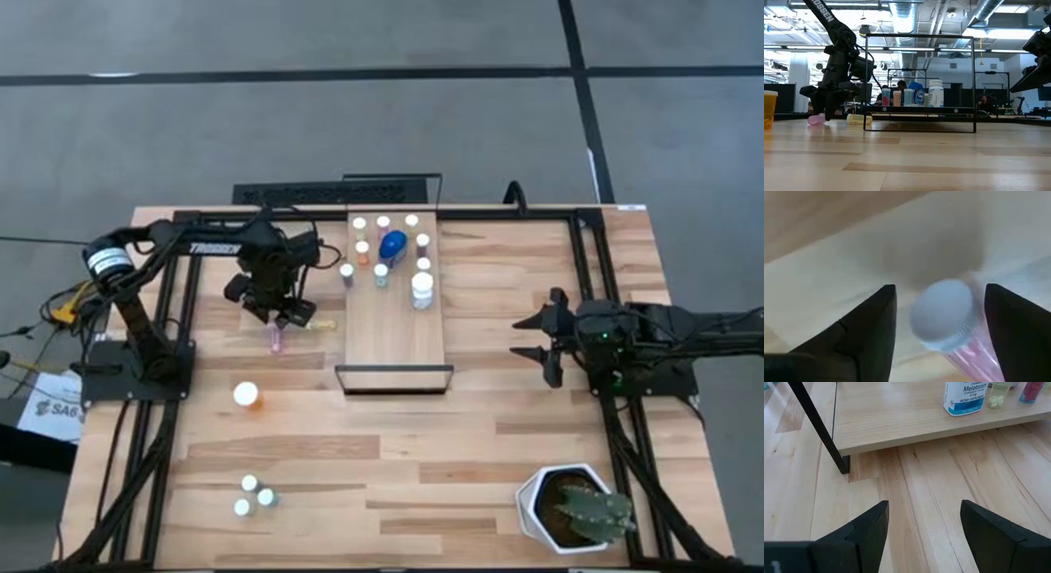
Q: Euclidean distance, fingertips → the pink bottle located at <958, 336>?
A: 1.6 centimeters
